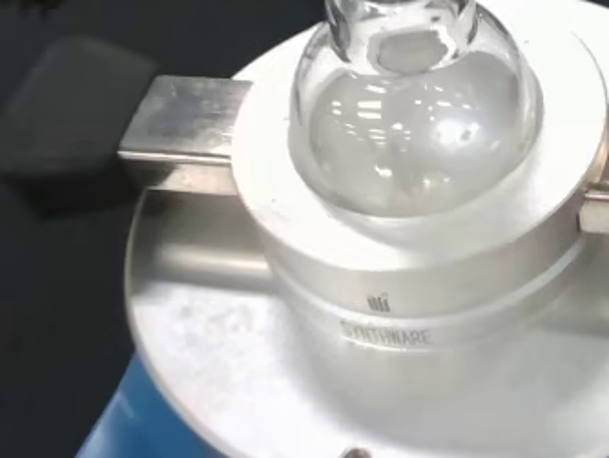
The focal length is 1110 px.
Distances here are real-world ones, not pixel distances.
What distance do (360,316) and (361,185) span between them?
28 mm

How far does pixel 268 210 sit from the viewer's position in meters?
0.217

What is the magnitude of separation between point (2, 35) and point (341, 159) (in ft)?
0.982

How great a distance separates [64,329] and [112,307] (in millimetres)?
16

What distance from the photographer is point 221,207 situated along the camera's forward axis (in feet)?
0.882

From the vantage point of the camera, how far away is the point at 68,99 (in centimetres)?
26.2

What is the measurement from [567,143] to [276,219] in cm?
5.7

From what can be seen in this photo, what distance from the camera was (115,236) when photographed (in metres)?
0.388

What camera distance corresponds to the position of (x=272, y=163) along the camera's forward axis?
8.74 inches

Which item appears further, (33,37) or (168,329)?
(33,37)

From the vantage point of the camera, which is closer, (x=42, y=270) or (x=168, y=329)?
(x=168, y=329)

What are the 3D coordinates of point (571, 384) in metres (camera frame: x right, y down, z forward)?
(0.053, 0.031, 0.218)

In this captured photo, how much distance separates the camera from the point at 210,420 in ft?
0.772

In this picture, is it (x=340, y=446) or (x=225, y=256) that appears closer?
(x=340, y=446)

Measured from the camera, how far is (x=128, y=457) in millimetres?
267

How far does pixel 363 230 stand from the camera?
207 mm

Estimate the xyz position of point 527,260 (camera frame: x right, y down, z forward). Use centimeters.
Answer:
(4.2, 0.6, 20.6)

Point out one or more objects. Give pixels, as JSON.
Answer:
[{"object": "small clear round flask", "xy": [407, 88]}]
